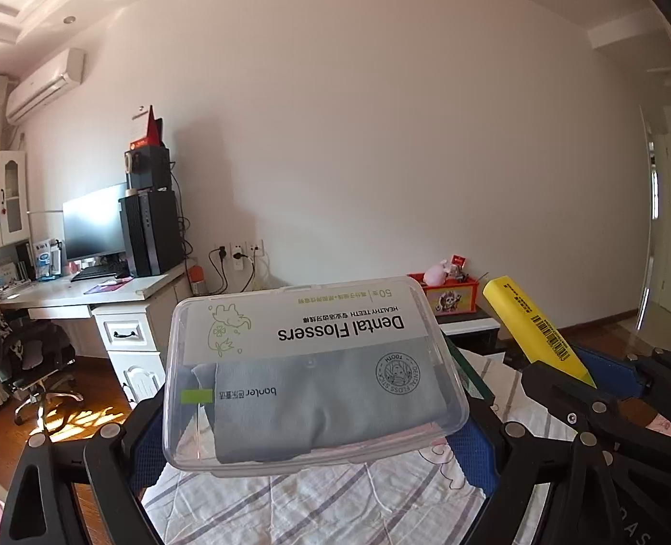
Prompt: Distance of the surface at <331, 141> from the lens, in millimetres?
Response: Somewhere near 1327 millimetres.

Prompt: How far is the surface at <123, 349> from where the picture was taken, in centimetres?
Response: It's roughly 93.4 centimetres from the lens.

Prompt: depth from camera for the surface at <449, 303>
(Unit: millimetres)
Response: 1332 millimetres.

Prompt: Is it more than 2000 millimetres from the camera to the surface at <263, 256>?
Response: No.

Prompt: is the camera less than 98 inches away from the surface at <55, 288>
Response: Yes.

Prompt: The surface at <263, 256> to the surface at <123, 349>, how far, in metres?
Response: It's about 0.797 metres.

